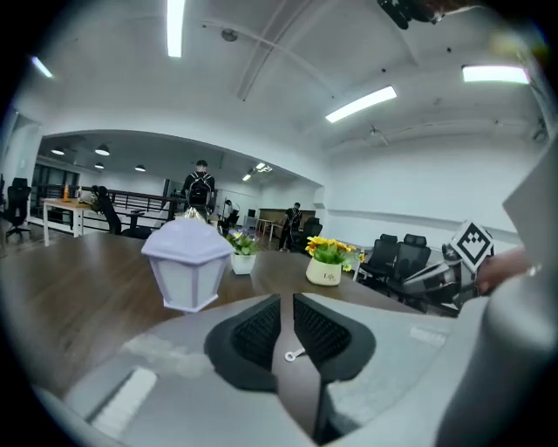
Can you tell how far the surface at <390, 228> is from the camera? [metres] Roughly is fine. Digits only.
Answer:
2.2
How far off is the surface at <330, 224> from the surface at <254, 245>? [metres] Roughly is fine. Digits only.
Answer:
3.4
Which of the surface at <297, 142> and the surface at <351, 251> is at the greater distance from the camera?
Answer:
surface at <297, 142>
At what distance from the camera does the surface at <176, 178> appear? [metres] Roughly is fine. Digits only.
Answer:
4.1
